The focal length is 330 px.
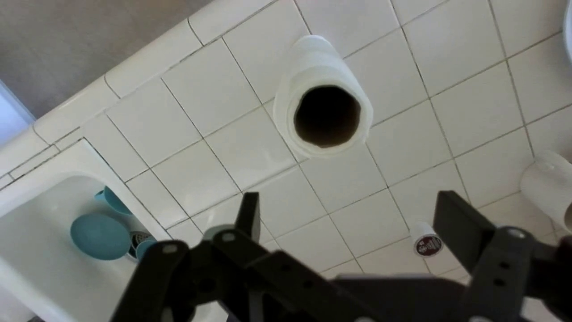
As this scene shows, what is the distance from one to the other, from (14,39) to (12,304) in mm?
1127

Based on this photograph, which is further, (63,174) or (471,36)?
(63,174)

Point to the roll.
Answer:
[318, 62]

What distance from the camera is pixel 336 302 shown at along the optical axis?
0.076 m

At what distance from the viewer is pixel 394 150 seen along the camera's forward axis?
52.8 cm

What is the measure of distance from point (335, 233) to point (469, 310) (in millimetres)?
535

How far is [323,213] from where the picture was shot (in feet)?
1.906

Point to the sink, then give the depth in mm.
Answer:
[67, 163], 556 mm

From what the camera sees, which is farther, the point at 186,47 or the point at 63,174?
the point at 63,174

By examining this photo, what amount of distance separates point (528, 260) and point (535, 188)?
0.524 meters

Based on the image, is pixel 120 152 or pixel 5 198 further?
pixel 5 198

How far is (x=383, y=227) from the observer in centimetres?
59.2

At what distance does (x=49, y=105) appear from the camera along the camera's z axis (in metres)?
1.492

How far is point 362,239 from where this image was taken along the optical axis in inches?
23.73

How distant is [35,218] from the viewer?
77.7 cm

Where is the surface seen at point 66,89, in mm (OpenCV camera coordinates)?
(-989, -331, 1461)

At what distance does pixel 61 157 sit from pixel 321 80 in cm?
53.0

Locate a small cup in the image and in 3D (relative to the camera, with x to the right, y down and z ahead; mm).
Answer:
(428, 243), at (237, 136, 555)

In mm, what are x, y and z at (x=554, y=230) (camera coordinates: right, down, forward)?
(480, 121, 591)

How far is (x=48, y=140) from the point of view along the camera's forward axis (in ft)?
1.771
